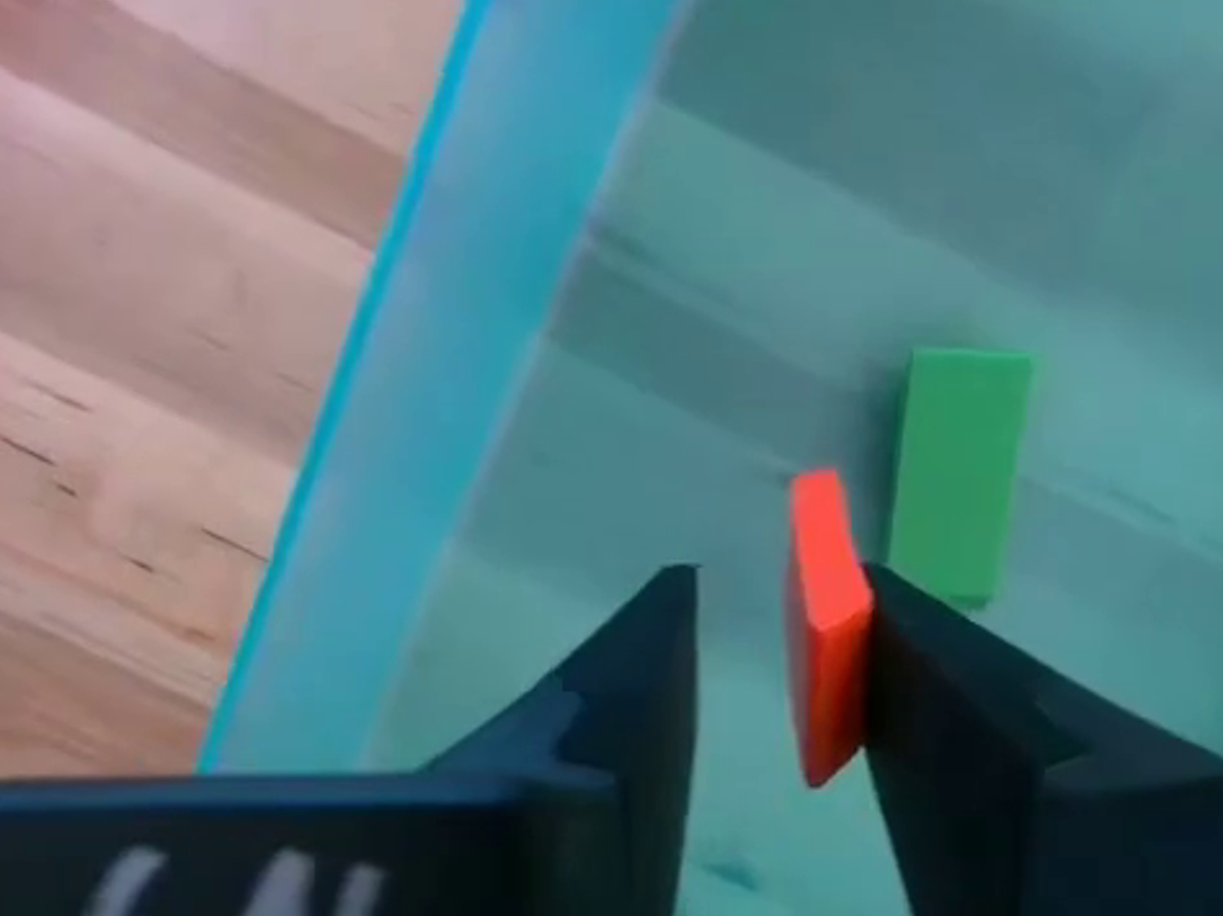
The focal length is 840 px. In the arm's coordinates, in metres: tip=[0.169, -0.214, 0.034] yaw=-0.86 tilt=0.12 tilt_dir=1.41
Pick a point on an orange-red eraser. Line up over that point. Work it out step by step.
Orange-red eraser: at (826, 599)
Spot straight below the gripper: (780, 492)
Gap right in the image ≈ 0.004 m
Gap up in the image ≈ 0.007 m (measured in the arm's xy plane; from this camera angle, the point appears below the landing spot)
Image right, in the arm's axes = (cos(yaw), sin(yaw)) = (cos(-0.86), sin(-0.86)) = (0.652, -0.758)
Image up, in the arm's axes = (-sin(yaw), cos(yaw)) = (0.758, 0.652)
Move = gap right × image right + gap up × image up = 0.004 × (0.652, -0.758) + 0.007 × (0.758, 0.652) = (0.008, 0.002) m
New position = tip + move = (0.169, -0.214) + (0.008, 0.002) = (0.177, -0.212) m
Length of the move = √(0.008² + 0.002²) = 0.008 m
Lined up before moving (within 0.02 m)? 0.008 < 0.02, so yes
